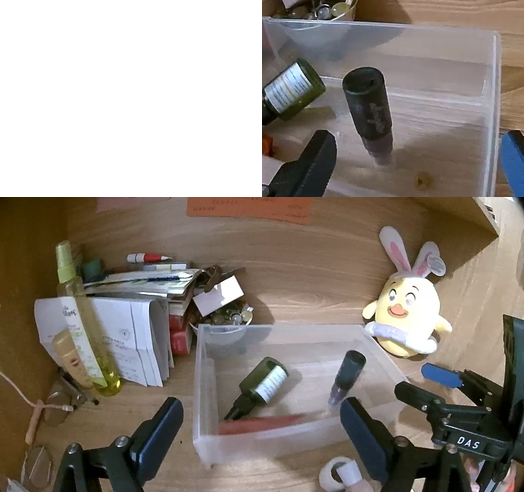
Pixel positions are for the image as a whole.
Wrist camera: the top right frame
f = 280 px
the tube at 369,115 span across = 2.5 centimeters
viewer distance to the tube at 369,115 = 17.0 centimeters
